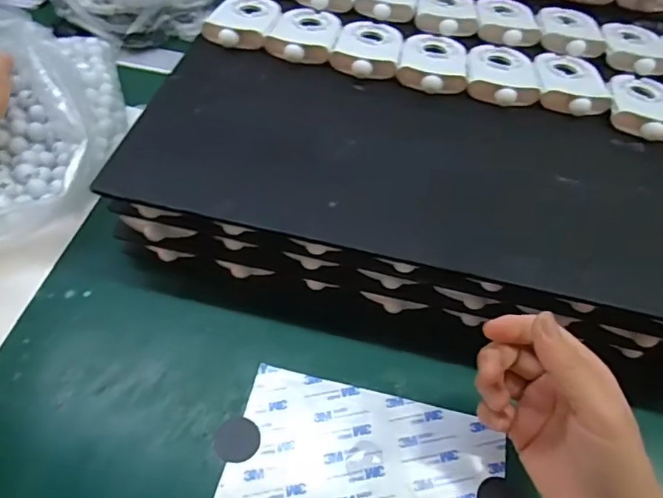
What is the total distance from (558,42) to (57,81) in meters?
0.45

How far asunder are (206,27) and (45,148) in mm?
184

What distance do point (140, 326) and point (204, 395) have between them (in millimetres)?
76

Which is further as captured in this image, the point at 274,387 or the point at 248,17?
the point at 248,17

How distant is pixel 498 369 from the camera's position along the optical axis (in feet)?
0.97

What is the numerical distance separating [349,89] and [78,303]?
278 millimetres

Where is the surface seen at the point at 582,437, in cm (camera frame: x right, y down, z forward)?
(12.5, 9.4, 25.7)

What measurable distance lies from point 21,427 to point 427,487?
265mm

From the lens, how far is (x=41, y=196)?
43.3 cm

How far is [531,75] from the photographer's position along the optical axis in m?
0.45

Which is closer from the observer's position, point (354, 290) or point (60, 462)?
point (60, 462)

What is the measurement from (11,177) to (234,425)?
0.929ft

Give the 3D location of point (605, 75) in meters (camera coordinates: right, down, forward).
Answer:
(0.248, -0.156, 0.467)

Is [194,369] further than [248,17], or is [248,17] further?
[248,17]

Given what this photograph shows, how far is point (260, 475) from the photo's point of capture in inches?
12.73

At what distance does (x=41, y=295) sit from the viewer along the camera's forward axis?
393 millimetres

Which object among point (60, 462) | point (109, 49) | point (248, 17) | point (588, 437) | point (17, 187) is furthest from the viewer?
point (109, 49)

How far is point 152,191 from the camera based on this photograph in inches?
13.84

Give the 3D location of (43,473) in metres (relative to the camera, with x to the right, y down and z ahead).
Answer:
(-0.178, 0.138, 0.319)

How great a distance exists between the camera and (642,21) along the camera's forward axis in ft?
1.91

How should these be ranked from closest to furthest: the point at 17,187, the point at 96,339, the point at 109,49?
the point at 96,339 < the point at 17,187 < the point at 109,49

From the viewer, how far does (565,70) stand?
46.9 cm

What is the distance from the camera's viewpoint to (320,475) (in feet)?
1.07
